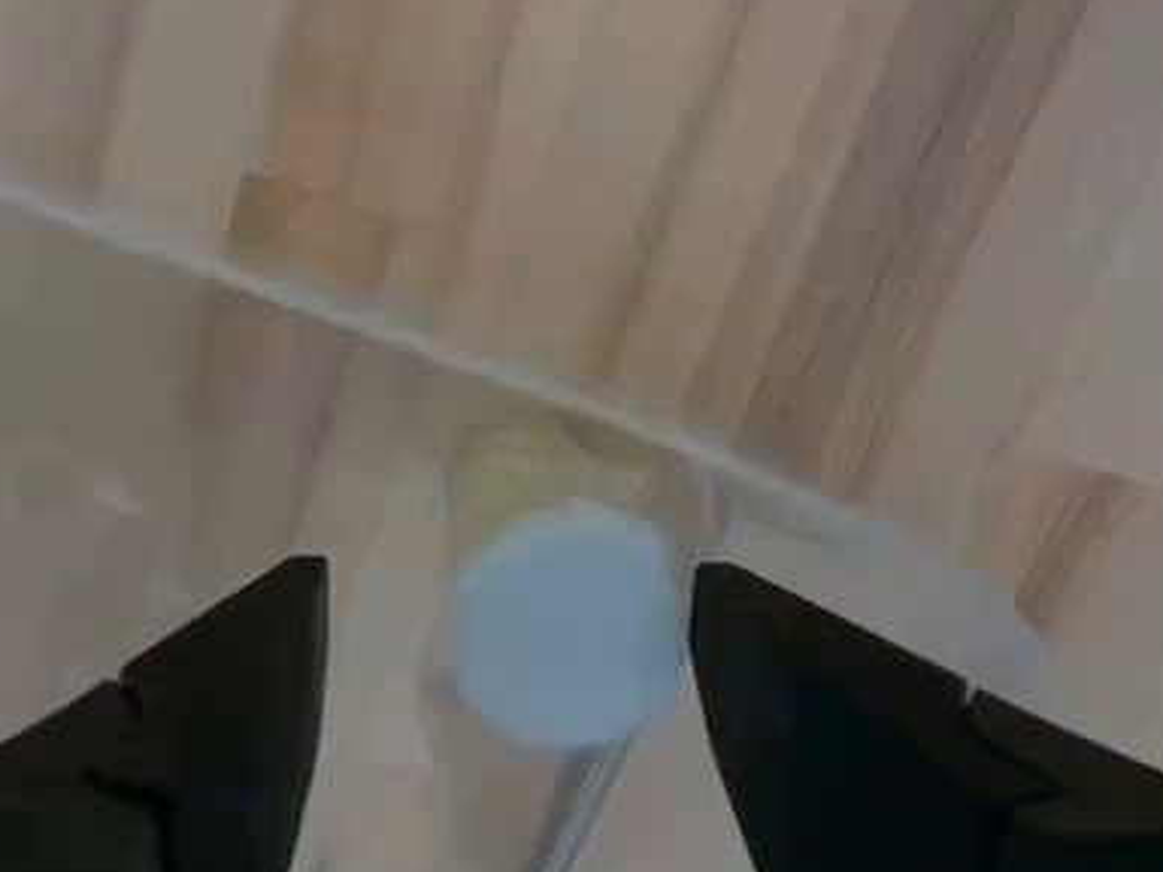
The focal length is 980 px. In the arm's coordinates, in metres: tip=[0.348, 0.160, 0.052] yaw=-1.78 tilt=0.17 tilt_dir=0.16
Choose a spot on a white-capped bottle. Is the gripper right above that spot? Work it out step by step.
White-capped bottle: pixel (567, 619)
Where the gripper would land: (530, 616)
Error right in the picture ≈ 0.004 m
Error up in the picture ≈ 0.002 m
Picture right, in the arm's axes = (cos(yaw), sin(yaw)) = (cos(-1.78), sin(-1.78)) = (-0.208, -0.978)
Picture up, in the arm's axes = (-sin(yaw), cos(yaw)) = (0.978, -0.208)
Move = error right × picture right + error up × picture up = 0.004 × (-0.208, -0.978) + 0.002 × (0.978, -0.208) = (0.001, -0.004) m
Target = tip + move = (0.348, 0.160) + (0.001, -0.004) = (0.349, 0.156) m
Length of the move = √(0.001² + (-0.004)²) = 0.004 m
Lined up (within 0.02 m)? 0.004 < 0.02, so yes
